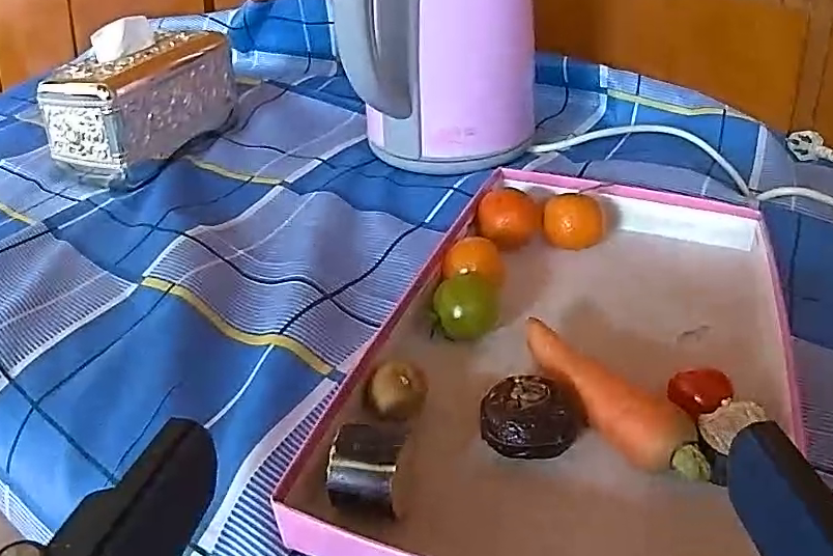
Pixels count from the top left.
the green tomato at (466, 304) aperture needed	33 millimeters
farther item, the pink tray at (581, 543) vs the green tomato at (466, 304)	the green tomato
